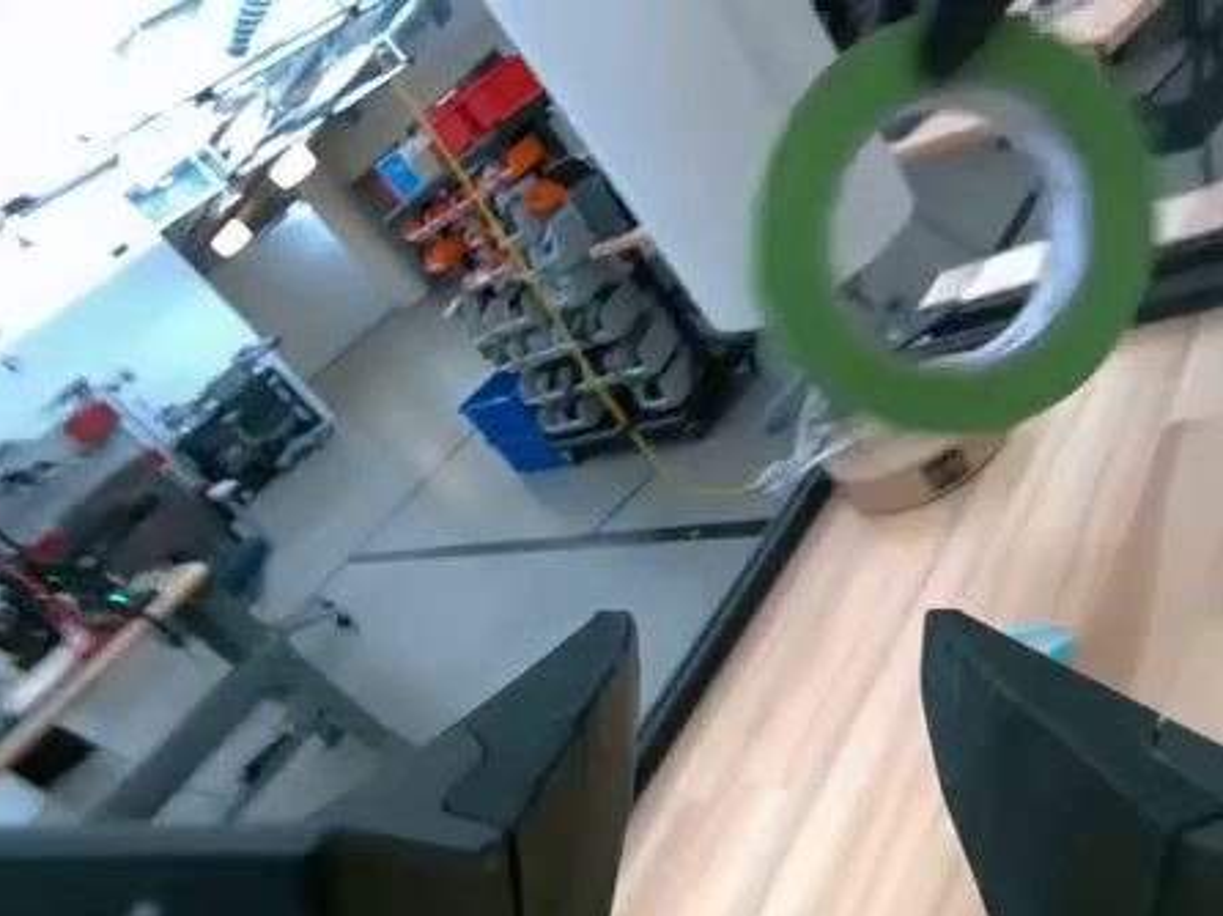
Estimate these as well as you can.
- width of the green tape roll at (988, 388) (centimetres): 11
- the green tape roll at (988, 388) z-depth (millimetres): 265
